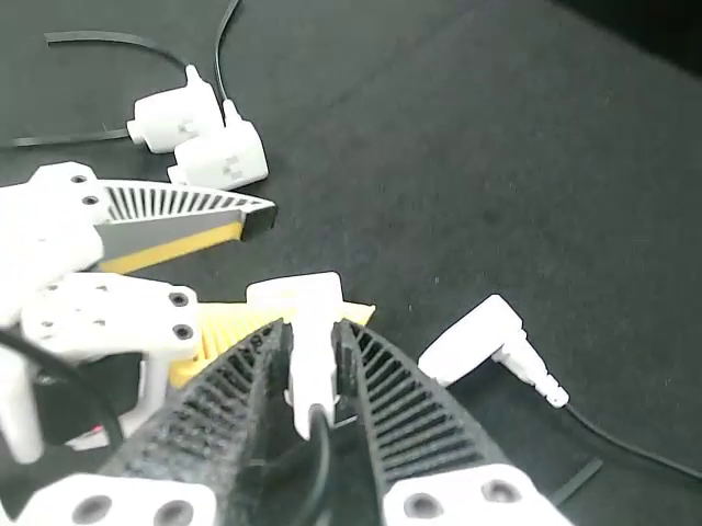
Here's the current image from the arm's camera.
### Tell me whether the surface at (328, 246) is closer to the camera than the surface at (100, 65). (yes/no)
Yes.

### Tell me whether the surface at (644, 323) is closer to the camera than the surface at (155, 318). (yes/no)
No.

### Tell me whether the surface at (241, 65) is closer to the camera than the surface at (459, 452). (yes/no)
No.

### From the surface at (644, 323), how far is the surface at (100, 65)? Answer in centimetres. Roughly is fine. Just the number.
37

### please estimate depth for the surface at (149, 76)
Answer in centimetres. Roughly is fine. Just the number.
34

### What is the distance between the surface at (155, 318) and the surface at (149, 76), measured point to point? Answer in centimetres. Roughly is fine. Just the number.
25

